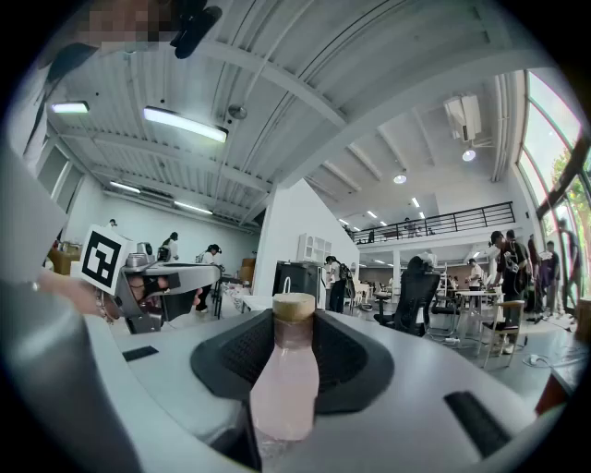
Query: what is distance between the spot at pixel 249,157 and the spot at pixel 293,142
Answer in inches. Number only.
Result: 31.7
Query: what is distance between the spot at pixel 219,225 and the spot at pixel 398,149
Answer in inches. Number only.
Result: 304.9
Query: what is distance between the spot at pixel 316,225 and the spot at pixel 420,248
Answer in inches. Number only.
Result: 185.7
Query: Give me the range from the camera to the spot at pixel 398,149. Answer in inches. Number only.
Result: 171.9
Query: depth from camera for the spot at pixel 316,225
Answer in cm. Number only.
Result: 389.1
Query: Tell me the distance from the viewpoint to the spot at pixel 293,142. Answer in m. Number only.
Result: 1.750
